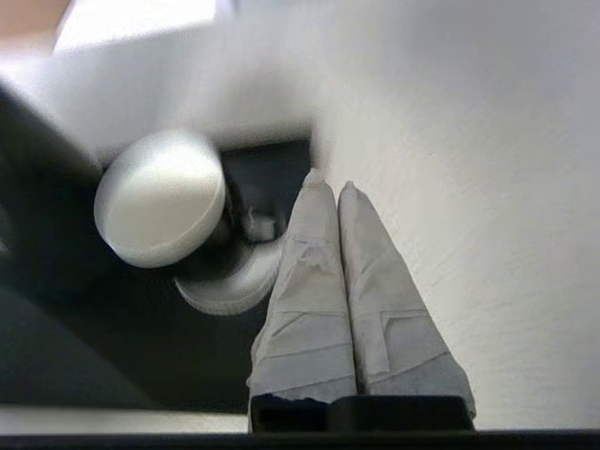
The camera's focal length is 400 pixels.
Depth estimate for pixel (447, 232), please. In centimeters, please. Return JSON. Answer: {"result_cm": 30.0}
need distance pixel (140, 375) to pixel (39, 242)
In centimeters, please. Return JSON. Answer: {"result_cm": 13.1}
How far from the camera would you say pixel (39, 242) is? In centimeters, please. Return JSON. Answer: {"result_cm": 31.3}
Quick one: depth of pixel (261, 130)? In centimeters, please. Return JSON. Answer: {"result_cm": 39.6}
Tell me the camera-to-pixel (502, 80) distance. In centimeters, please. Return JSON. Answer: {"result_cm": 35.4}
